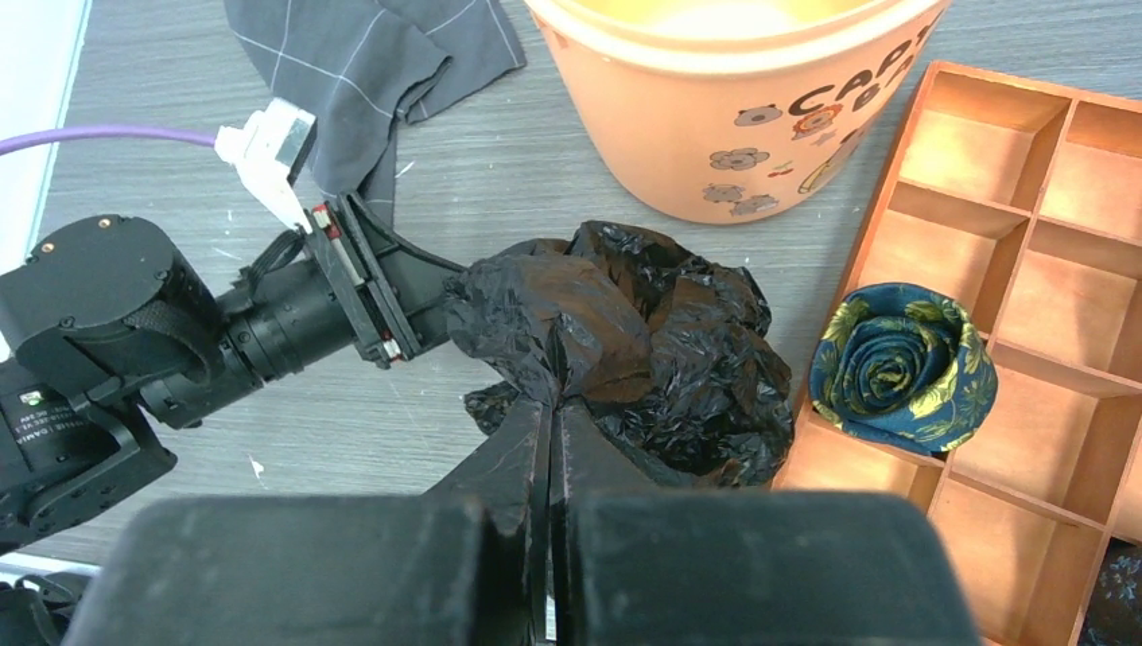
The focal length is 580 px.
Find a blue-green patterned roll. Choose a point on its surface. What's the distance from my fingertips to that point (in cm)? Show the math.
Where the fingertips would meet: pixel (551, 400), depth ≈ 14.9 cm
Blue-green patterned roll: pixel (901, 376), depth ≈ 35.7 cm
Forward = object depth - fingertip depth = 35.7 - 14.9 = 20.8 cm
Right of the fingertips ≈ 21.2 cm
Down from the fingertips ≈ 1.0 cm
Distance = √(forward² + right² + down²) = √(20.8² + 21.2² + 1.0²) = 29.7 cm
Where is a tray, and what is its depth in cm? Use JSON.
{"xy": [1005, 218], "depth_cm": 37.5}
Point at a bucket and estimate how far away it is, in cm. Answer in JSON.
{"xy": [731, 90], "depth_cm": 24.7}
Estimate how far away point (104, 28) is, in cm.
65.3
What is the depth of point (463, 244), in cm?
50.0
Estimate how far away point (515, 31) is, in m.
0.527
